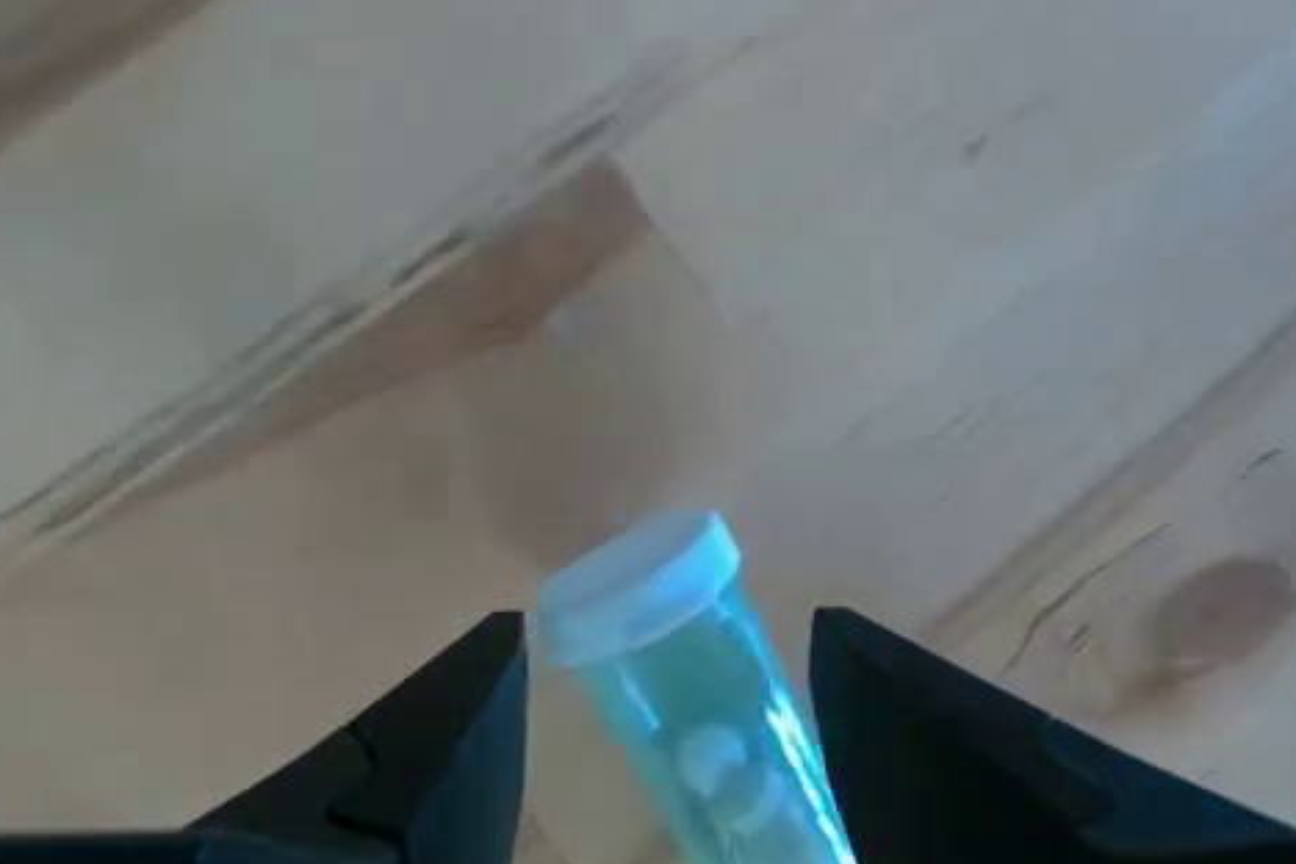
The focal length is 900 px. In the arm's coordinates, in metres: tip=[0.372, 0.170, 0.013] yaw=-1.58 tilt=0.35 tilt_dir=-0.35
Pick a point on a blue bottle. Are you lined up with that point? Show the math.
Blue bottle: pixel (699, 740)
Going straight down, the gripper lands at: (674, 630)
Error right in the image: about 0.004 m
Error up in the image: about -0.016 m
Image right, in the arm's axes = (cos(yaw), sin(yaw)) = (cos(-1.58), sin(-1.58)) = (-0.009, -1.000)
Image up, in the arm's axes = (-sin(yaw), cos(yaw)) = (1.000, -0.009)
Move = error right * image right + error up * image up = 0.004 * (-0.009, -1.000) + (-0.016) * (1.000, -0.009) = (-0.016, -0.004) m
Target = tip + move = (0.372, 0.170) + (-0.016, -0.004) = (0.356, 0.166) m
Length of the move = sqrt((-0.016)^2 + (-0.004)^2) = 0.016 m
Lined up (within 0.02 m)? 0.016 < 0.02, so yes
